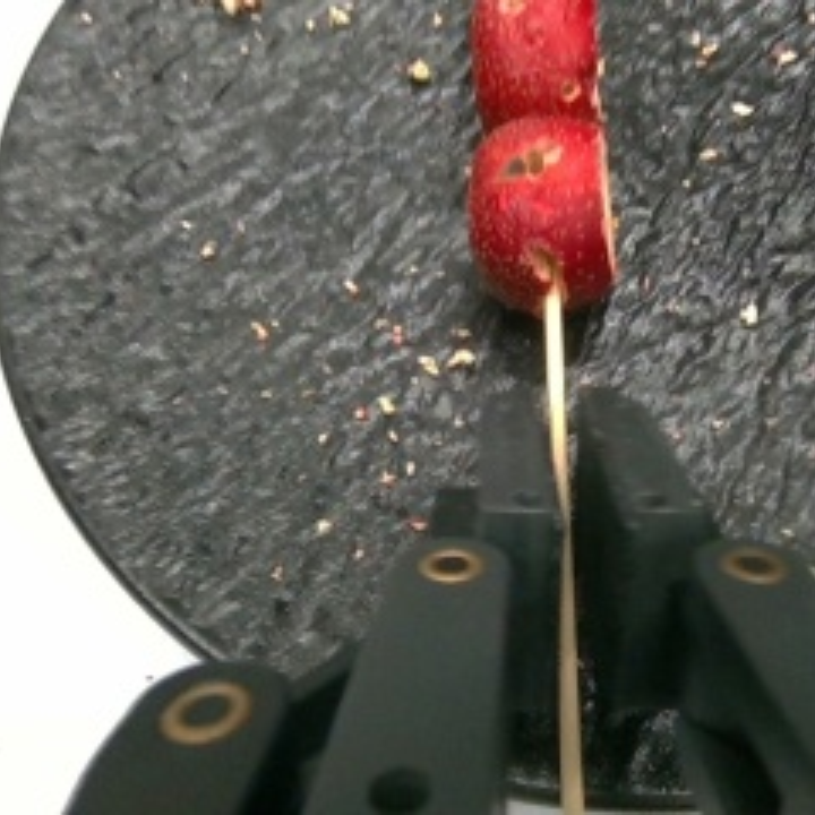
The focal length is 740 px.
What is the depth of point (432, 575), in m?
0.07
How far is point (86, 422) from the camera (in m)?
0.11
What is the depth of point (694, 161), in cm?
14.2
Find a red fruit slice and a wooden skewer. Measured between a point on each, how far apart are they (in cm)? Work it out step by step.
Red fruit slice: pixel (538, 212), depth ≈ 9.9 cm
Wooden skewer: pixel (568, 704), depth ≈ 8.2 cm
Difference in the image plane ≈ 5.9 cm
Depth difference = 9.9 − 8.2 = 1.7 cm
Straight-line distance = √(difference in the image plane² + depth difference²) = √(5.9² + 1.7²) = 6.1 cm
